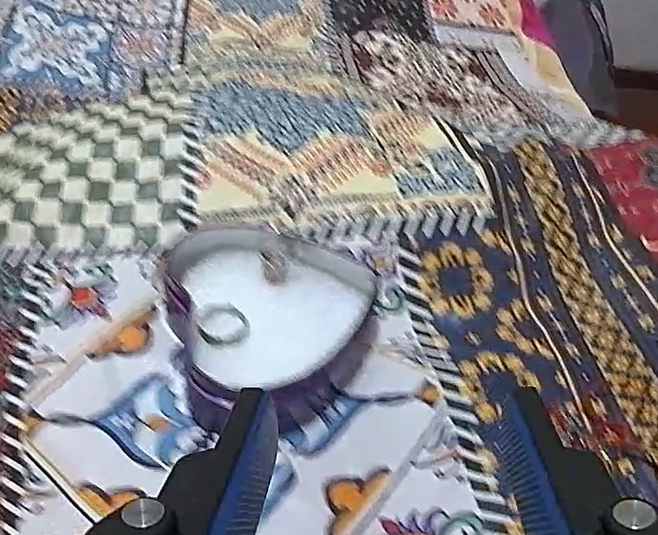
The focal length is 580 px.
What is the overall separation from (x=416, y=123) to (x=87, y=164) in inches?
8.74

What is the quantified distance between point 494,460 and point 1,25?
2.112ft

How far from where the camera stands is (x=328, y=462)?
22.8 cm

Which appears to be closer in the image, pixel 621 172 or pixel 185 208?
pixel 185 208

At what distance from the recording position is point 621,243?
1.093 ft

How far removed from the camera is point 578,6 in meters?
1.43

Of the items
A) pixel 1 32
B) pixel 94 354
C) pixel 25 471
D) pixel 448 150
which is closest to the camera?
pixel 25 471

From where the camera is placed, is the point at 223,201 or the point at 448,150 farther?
the point at 448,150

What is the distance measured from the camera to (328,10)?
672mm

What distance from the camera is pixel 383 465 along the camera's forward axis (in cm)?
23.1

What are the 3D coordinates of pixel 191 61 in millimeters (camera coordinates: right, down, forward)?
(-153, -221, 592)

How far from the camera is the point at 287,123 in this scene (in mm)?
359

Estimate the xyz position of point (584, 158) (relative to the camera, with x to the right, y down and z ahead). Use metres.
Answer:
(0.177, -0.076, 0.370)

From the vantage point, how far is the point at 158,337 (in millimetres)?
265

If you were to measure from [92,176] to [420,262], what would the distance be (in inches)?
7.74

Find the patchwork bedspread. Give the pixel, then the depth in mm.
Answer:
[295,103], 382 mm

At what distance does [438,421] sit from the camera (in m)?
0.25

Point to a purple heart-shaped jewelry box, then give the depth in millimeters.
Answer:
(269,329), 250 millimeters

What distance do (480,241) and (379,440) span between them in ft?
0.45
